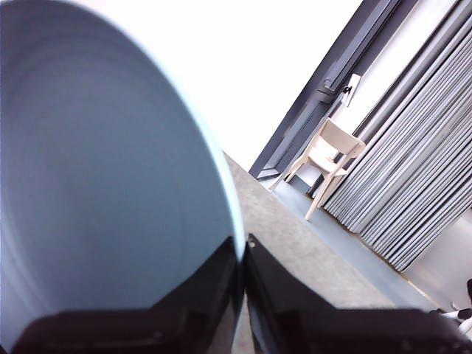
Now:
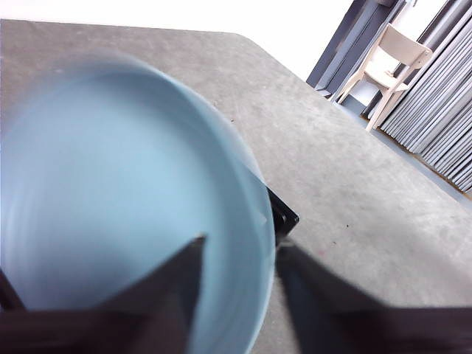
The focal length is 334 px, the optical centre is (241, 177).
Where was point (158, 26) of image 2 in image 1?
hidden
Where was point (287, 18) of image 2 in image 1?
[235, 113]
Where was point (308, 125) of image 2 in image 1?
[245, 213]
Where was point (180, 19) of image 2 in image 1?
hidden
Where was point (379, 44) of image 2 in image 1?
[320, 134]
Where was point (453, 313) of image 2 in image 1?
on the gripper
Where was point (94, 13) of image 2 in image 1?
hidden
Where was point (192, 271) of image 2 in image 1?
on the gripper
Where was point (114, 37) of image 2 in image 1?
hidden
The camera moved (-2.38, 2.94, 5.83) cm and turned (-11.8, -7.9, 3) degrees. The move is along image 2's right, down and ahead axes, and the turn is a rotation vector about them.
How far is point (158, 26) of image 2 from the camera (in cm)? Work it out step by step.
In image 1: hidden, so can't triangulate
Depth ≈ 68.4 cm
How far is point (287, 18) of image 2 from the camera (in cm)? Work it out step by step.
In image 1: (235, 113)
Lens distortion: small
Corrected for the turn = (235, 113) rotated by (11.8, 7.9, -3) degrees = (277, 36)
Shift in y = 36 − 18 = 18 px
Pixels from centre = 36 − 177 = -141 px
Depth = (focal length × move down − pixels from centre × move ahead) / shift = (334 × 2.94 − (-141) × 5.83) / 18 = (981.96 − (-822.03)) / 18 = 1803.99 / 18 = 100.2 cm
